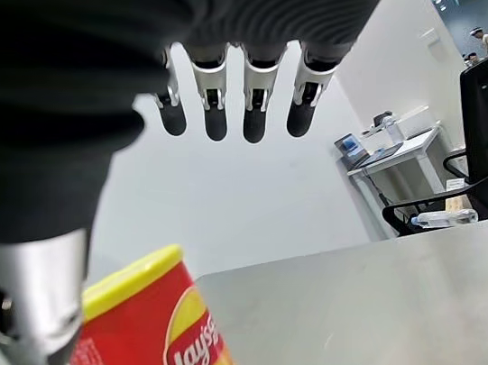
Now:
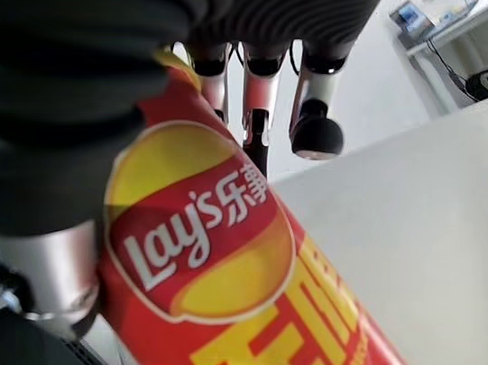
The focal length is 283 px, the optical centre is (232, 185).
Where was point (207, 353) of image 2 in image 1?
out of view
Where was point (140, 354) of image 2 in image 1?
out of view
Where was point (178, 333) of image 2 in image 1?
out of view
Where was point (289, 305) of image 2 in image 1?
out of view
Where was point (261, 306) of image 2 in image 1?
out of view
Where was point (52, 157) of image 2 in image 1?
on the gripper
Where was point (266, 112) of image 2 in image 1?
moved
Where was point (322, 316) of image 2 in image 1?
out of view
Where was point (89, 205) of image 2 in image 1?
on the gripper
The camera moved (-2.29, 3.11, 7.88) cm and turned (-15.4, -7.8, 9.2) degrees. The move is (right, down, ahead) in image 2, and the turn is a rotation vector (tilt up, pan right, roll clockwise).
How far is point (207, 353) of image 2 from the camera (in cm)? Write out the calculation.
In image 1: out of view, so can't triangulate
Depth ≈ 7.0 cm
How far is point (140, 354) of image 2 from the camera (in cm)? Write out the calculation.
In image 1: out of view, so can't triangulate
Depth ≈ 7.4 cm
